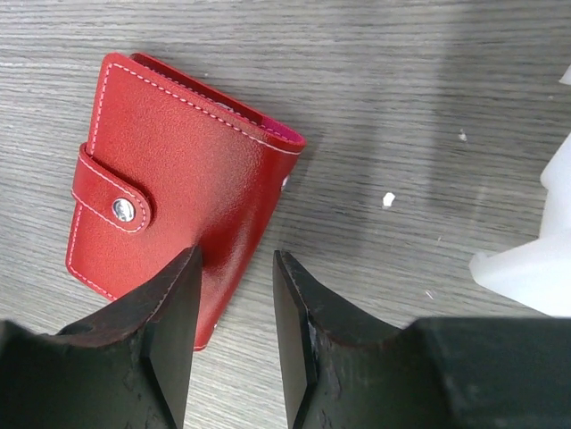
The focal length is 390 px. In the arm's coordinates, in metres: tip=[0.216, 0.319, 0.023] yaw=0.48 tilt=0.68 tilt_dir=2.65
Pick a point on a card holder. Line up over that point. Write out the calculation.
Card holder: at (173, 170)
Spot straight below the gripper: (233, 259)
Offset right in the image ≈ -0.019 m
Offset up in the image ≈ 0.035 m
Image right, in the arm's axes = (cos(yaw), sin(yaw)) = (cos(0.48), sin(0.48)) = (0.887, 0.462)
Image up, in the arm's axes = (-sin(yaw), cos(yaw)) = (-0.462, 0.887)
Move = offset right × image right + offset up × image up = -0.019 × (0.887, 0.462) + 0.035 × (-0.462, 0.887) = (-0.033, 0.022) m
Goal = tip + move = (0.216, 0.319) + (-0.033, 0.022) = (0.183, 0.341) m
Length of the move = √((-0.033)² + 0.022²) = 0.040 m
Lined up before moving (within 0.02 m)? 0.040 ≥ 0.02, so no
